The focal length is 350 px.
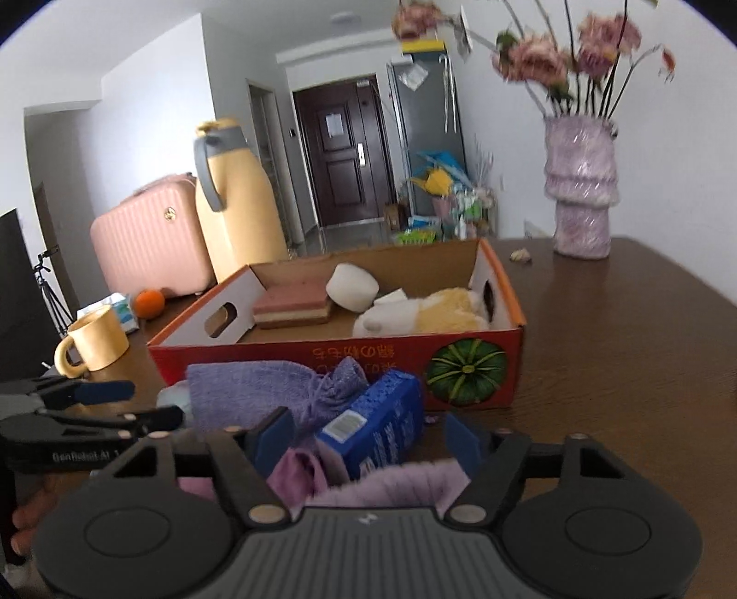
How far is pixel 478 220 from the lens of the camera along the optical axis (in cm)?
191.7

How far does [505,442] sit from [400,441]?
121mm

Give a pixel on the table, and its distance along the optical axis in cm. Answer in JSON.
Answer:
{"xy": [622, 369], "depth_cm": 24.9}

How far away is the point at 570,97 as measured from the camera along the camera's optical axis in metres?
0.360

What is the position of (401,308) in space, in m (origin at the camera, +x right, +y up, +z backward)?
(0.028, 0.021, -0.309)

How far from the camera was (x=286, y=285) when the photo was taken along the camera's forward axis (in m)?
0.469

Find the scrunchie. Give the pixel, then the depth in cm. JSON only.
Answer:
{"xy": [295, 475], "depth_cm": 16.0}

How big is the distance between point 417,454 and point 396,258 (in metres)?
0.273

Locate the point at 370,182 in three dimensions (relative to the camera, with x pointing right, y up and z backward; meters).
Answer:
(0.010, 2.072, -4.493)

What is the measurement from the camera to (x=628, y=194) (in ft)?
1.841

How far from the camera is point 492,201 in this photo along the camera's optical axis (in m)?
1.882

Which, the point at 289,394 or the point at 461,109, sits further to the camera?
the point at 461,109

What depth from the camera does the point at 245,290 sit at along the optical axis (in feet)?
1.468

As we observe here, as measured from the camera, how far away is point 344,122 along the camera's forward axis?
13.522 feet

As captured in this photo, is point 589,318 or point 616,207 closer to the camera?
point 589,318

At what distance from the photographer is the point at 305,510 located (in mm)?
61

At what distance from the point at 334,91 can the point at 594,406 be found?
16.515ft

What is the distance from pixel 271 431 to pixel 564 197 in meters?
0.544

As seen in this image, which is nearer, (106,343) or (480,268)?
(480,268)
